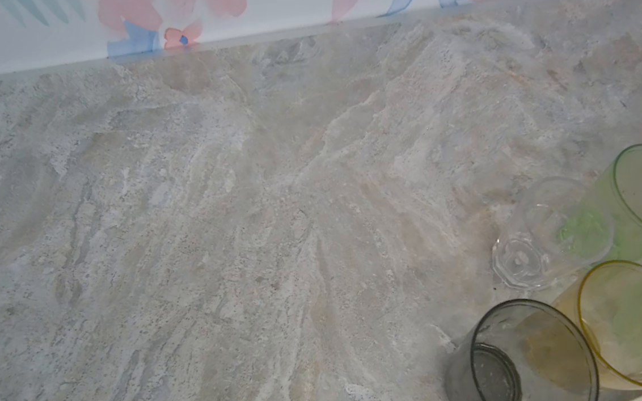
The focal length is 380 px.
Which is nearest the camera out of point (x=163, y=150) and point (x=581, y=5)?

Point (x=163, y=150).

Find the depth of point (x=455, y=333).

About 27.9 cm.

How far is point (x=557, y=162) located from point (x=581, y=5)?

About 23.8 cm.

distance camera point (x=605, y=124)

About 38.7 cm.

